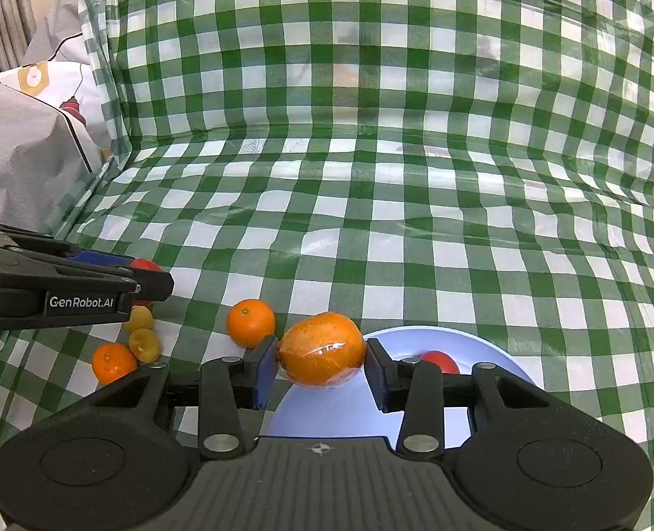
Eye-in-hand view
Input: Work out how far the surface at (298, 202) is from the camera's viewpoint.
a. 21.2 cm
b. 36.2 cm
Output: b
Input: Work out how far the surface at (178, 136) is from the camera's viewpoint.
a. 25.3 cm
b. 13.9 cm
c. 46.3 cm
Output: c
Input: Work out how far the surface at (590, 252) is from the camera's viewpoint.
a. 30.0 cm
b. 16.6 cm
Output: a
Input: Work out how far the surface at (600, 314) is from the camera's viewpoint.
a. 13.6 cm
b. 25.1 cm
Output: b
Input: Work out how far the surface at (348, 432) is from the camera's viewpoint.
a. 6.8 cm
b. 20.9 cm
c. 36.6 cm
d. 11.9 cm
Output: b
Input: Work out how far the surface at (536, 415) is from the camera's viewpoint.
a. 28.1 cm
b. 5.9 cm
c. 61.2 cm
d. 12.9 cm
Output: b
